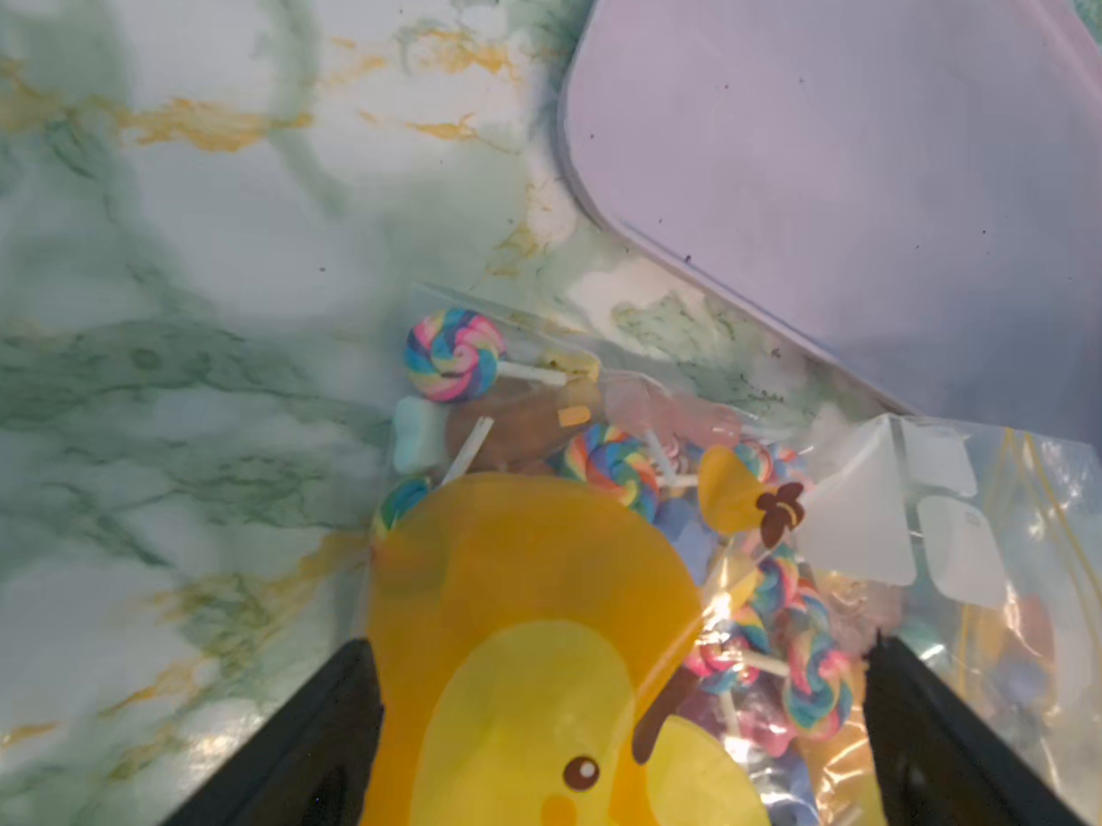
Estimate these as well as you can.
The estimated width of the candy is 2.6 cm.
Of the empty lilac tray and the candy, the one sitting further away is the empty lilac tray.
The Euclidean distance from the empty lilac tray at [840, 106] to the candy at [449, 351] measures 19.9 cm.
